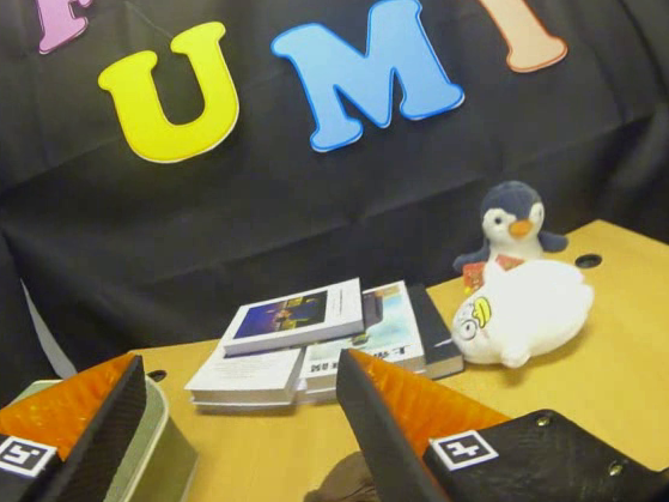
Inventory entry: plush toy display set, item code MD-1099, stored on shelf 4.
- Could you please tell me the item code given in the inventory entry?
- The item code is MD-1099.
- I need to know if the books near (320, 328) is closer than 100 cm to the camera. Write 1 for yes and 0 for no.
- 1
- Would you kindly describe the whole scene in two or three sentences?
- A gripper with black and orange fingers reaches over a light wooden table that holds a group of books and two plush toys, one dark blue and white and the other mostly white. A greenish container is at the lower left, and part of a brown object shows at the bottom edge. Behind the table hangs a black cloth with large colourful letters on it.
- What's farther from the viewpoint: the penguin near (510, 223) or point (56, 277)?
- It would be point (56, 277).
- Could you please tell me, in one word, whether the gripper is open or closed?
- Open
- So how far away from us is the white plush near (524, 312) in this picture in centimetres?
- It's roughly 45.6 cm from the lens.
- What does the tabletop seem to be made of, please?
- The tabletop seems to be made of light-coloured wood or a wood-look laminate.
